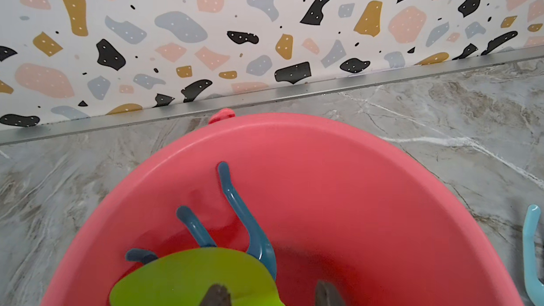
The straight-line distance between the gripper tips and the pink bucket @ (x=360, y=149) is 4 in.
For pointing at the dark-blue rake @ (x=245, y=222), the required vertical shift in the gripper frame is down.
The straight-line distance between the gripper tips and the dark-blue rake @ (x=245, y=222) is 4 in.
